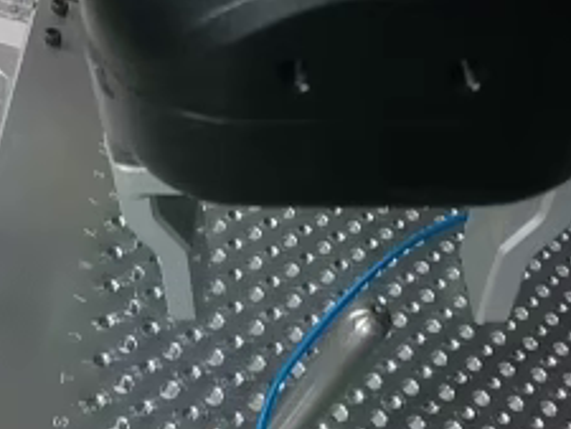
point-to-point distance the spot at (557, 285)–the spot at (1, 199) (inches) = 12.5
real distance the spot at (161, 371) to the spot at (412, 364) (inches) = 5.1
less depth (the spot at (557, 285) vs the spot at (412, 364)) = spot at (412, 364)
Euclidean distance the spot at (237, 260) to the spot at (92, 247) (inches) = 2.8
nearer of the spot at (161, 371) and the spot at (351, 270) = spot at (161, 371)
